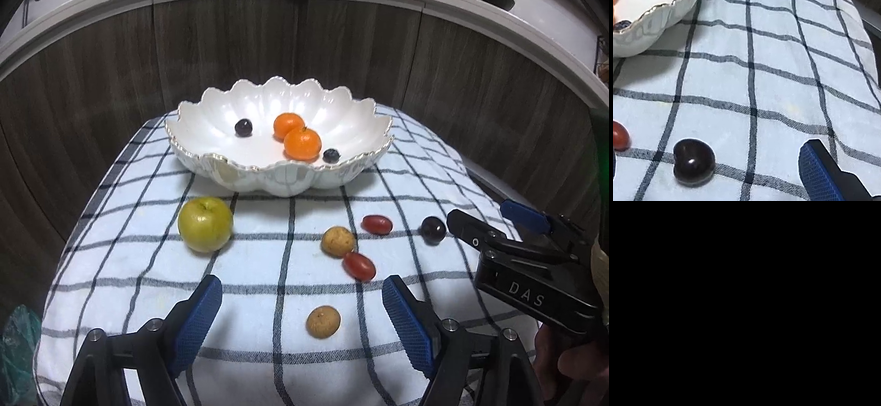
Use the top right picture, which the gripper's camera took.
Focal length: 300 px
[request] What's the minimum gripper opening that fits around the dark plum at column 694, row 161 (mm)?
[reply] About 25 mm
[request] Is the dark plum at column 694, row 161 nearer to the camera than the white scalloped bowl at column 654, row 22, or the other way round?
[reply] The dark plum
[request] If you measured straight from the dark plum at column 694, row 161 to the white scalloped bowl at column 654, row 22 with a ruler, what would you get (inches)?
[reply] About 4.0 in
